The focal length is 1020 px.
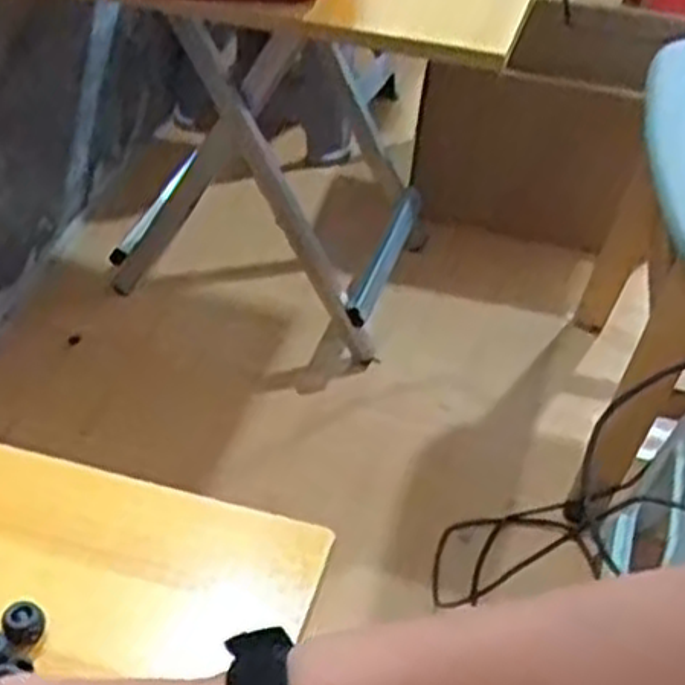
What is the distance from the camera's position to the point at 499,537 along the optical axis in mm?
1092

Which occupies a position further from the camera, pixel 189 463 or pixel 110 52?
pixel 110 52

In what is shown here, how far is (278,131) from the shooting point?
1686 mm

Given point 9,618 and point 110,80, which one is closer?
point 9,618

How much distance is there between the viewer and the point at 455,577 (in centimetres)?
109.3

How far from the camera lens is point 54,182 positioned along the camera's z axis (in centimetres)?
148.1

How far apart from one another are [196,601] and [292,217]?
851mm

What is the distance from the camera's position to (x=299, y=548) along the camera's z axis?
0.46m

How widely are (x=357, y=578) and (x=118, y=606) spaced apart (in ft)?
1.98

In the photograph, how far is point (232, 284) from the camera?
135.7 centimetres

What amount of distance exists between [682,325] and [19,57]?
876mm

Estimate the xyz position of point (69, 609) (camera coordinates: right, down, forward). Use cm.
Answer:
(-11.9, 11.6, 43.0)

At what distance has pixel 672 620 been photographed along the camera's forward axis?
0.957ft

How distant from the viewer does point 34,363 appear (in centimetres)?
139.3

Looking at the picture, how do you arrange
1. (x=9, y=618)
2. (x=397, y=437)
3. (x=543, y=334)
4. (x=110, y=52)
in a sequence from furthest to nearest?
(x=110, y=52)
(x=543, y=334)
(x=397, y=437)
(x=9, y=618)

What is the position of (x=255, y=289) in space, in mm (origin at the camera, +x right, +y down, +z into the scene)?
(-114, -68, 1346)

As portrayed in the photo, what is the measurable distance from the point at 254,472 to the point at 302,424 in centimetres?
10.0

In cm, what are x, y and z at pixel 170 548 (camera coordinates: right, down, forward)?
(-8.0, 9.5, 46.2)

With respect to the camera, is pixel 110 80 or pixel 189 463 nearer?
pixel 189 463

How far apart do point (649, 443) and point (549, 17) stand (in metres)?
0.52

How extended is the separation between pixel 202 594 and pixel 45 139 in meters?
1.15

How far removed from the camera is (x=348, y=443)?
129.2 centimetres

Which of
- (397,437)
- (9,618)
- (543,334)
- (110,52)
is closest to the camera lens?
(9,618)
